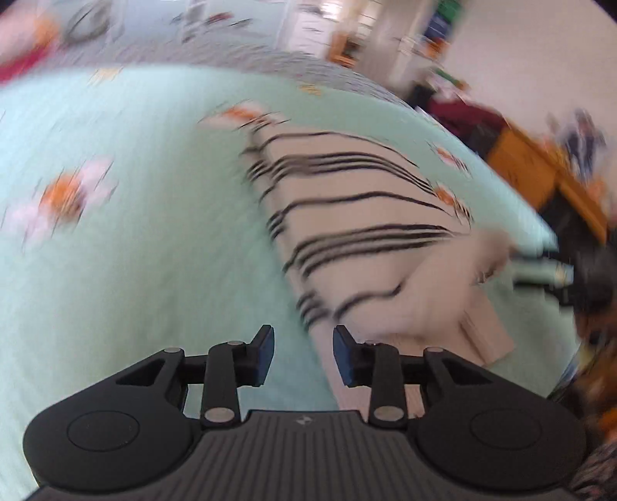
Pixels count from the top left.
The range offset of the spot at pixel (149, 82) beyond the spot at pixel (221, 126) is 0.090m.
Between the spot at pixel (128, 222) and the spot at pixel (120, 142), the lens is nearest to the spot at pixel (128, 222).
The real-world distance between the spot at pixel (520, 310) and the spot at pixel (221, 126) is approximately 0.564m.
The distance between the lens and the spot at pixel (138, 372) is 0.077m.
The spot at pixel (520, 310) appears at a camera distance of 0.342m.
